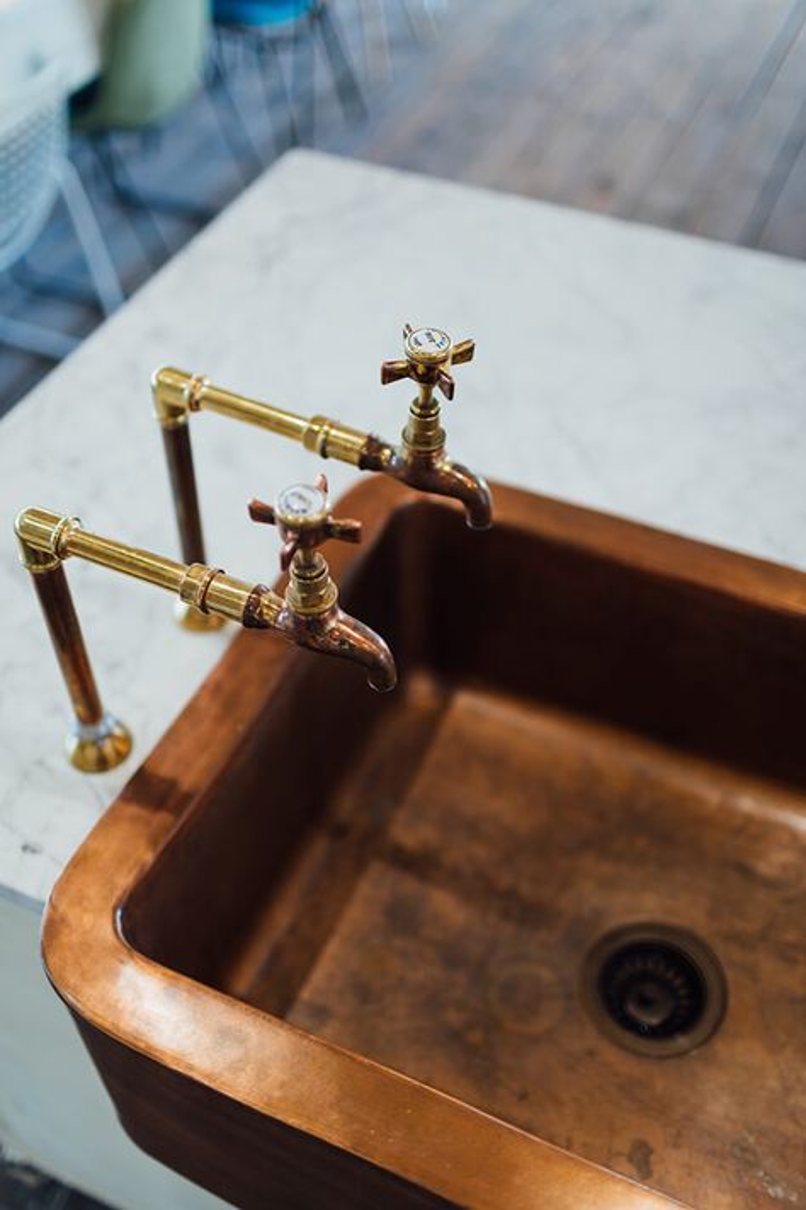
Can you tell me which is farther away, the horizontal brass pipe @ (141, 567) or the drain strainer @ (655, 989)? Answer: The drain strainer lies farther out.
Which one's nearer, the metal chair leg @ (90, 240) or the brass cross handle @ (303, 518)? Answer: Pretty sure it's the brass cross handle.
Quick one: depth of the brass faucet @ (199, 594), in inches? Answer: Maybe 40 in.
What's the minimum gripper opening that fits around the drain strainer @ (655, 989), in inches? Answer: That'd be about 4 in.
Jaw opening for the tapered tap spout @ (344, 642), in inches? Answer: 1 in, roughly.
